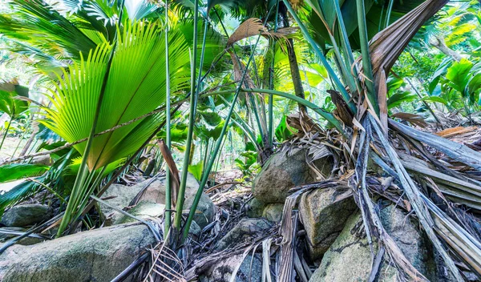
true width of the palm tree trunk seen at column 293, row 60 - 0.3 ft
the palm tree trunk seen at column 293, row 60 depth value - 10.1 ft
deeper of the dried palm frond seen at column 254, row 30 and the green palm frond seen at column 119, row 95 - the dried palm frond
